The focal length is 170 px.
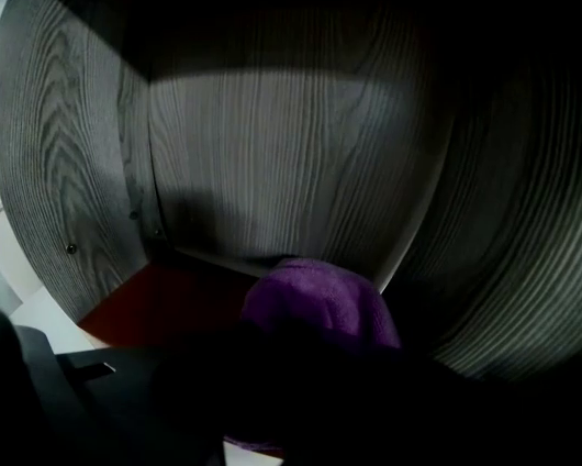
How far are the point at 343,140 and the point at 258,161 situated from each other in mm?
59

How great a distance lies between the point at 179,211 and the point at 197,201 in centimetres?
2.9

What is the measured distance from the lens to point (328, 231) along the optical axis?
130mm

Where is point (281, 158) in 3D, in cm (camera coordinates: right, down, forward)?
(-0.6, -5.2, 11.0)

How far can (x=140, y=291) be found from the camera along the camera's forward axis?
0.11 meters

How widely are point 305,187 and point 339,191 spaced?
0.95 inches

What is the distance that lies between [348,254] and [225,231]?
112 millimetres

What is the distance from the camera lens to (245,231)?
0.473 feet

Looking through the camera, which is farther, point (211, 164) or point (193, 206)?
point (193, 206)

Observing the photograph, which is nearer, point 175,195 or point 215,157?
point 215,157

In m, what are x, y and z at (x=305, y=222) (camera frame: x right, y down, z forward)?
(0.012, -0.008, 0.130)

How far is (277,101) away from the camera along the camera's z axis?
0.09 m

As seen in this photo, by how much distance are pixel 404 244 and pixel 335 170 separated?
77 mm

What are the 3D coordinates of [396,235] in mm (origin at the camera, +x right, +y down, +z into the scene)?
(83, 2, 120)

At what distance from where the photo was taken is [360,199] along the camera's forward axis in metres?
0.11

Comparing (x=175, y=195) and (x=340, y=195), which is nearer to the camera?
(x=340, y=195)

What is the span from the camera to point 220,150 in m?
0.11

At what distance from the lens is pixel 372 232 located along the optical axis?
0.12 m

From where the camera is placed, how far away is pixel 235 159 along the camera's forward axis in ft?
0.38

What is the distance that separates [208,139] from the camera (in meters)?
0.11

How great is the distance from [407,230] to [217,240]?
0.17 m
